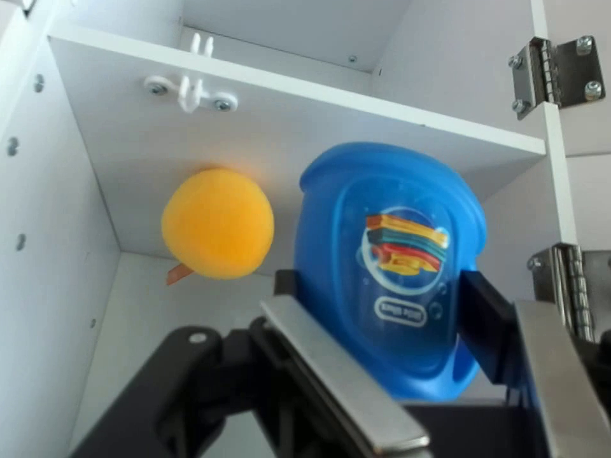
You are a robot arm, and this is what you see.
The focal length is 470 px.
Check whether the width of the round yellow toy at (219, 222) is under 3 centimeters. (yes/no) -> No
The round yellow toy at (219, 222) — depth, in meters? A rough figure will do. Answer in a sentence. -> In this image, the depth of the round yellow toy at (219, 222) is roughly 0.26 meters.
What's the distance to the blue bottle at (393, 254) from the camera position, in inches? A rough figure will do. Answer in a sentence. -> Along the camera's viewing axis, the blue bottle at (393, 254) is 6 inches out.
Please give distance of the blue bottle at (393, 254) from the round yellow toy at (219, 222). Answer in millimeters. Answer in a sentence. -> The round yellow toy at (219, 222) lies at a distance from the blue bottle at (393, 254) of about 133 millimeters.
